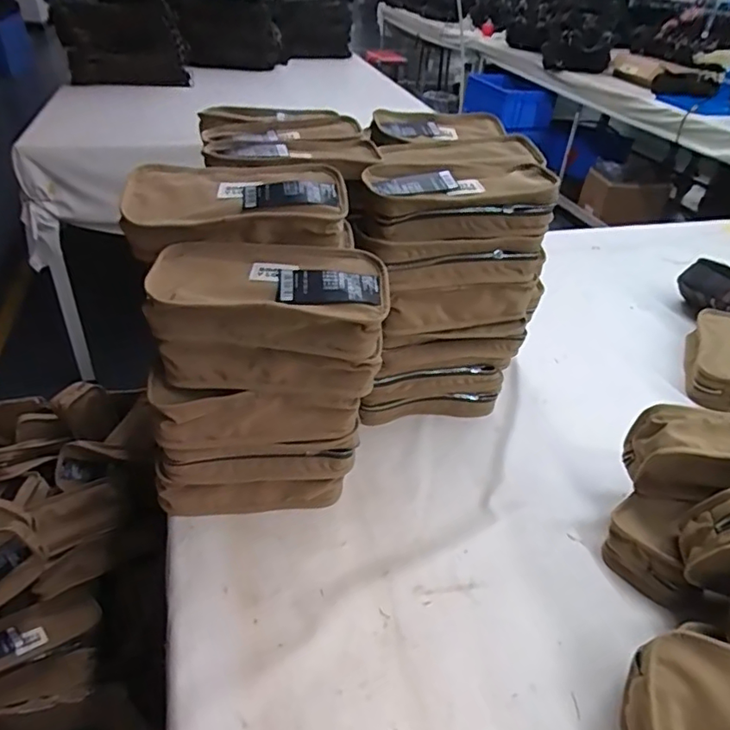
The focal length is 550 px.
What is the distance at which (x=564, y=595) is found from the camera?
0.518 meters

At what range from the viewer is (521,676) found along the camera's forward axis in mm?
454

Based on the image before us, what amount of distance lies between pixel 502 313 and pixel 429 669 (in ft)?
1.182

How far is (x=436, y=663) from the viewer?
45.8 centimetres

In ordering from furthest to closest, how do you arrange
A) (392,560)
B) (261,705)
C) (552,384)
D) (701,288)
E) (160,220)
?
1. (701,288)
2. (552,384)
3. (392,560)
4. (160,220)
5. (261,705)

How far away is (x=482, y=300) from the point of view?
588mm

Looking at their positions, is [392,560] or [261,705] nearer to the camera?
[261,705]

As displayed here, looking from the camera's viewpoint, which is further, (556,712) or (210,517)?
(210,517)

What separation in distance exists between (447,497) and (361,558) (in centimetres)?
12.2

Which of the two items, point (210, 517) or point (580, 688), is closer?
point (580, 688)

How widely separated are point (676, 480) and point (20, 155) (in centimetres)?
166.0

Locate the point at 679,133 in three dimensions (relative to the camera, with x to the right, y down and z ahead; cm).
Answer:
(130.3, -96.0, 228.3)

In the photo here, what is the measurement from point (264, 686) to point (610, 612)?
1.038ft

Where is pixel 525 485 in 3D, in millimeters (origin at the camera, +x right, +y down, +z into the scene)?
(177, 133, 611)

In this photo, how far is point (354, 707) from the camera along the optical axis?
426 millimetres

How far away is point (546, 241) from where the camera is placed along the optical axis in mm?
1119

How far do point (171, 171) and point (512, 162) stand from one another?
0.359 meters

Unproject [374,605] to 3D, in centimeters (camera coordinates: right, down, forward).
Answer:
(0.9, 21.5, 49.3)

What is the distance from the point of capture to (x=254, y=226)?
18.62 inches

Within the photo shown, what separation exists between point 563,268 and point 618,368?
11.80 inches

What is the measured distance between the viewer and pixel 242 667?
1.444ft

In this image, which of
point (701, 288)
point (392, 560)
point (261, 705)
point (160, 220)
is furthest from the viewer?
point (701, 288)

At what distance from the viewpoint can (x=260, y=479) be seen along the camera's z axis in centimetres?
53.7
